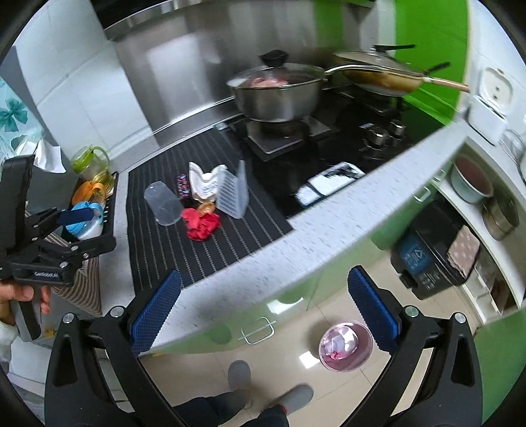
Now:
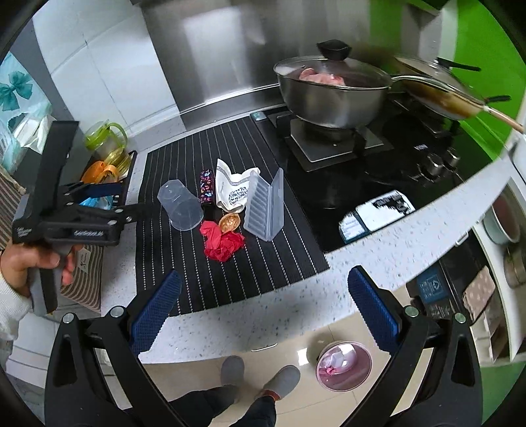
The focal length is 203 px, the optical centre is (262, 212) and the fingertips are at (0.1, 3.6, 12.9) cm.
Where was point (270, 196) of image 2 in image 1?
[237, 185]
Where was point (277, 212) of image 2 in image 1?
[243, 195]
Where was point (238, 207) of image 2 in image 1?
[211, 196]
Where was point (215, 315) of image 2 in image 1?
[203, 286]
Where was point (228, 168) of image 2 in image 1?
[199, 168]
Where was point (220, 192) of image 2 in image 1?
[194, 186]
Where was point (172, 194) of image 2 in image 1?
[156, 193]
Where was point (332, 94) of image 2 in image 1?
[275, 94]
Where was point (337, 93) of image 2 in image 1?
[277, 92]
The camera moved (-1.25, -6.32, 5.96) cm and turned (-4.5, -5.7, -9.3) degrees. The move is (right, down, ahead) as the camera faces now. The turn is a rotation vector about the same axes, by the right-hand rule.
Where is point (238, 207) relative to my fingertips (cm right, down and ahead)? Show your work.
In image 1: (211, 196)
Lens distortion: small
Corrected for the turn = (211, 196) rotated by (4.5, 5.7, 9.3) degrees = (236, 174)
Shift in y = 174 − 207 = -33 px
Pixels from centre = 174 − 212 = -38 px
Depth = (focal length × move down − pixels from centre × move ahead) / shift = (203 × (-6.32) − (-38) × 5.96) / (-33) = (-1282.96 − (-226.48)) / (-33) = -1056.48 / (-33) = 32.0 cm
Right of the camera = (x − centre x) × depth / focal length = (238 − 262) × 32.0 / 203 = -3.8 cm
Down from the camera = (y − centre y) × depth / focal length = (207 − 212) × 32.0 / 203 = -0.8 cm
Offset = (right, down, depth) − fingertips = (-3.8, -0.8, 32.0) − (0.1, 3.6, 12.9) = (-3.9, -4.4, 19.1) cm
Would closing now pinch that exact spot? no
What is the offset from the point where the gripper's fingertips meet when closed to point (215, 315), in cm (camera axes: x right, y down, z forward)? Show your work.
In image 1: (203, 286)
Lens distortion: too large to triangulate
Estimated depth ≈ 24.5 cm
Right of the camera ≈ -6.3 cm
Down from the camera ≈ 14.0 cm
Offset = (right, down, depth) − fingertips = (-6.3, 14.0, 24.5) − (0.1, 3.6, 12.9) = (-6.4, 10.4, 11.6) cm
Would closing now pinch that exact spot? no
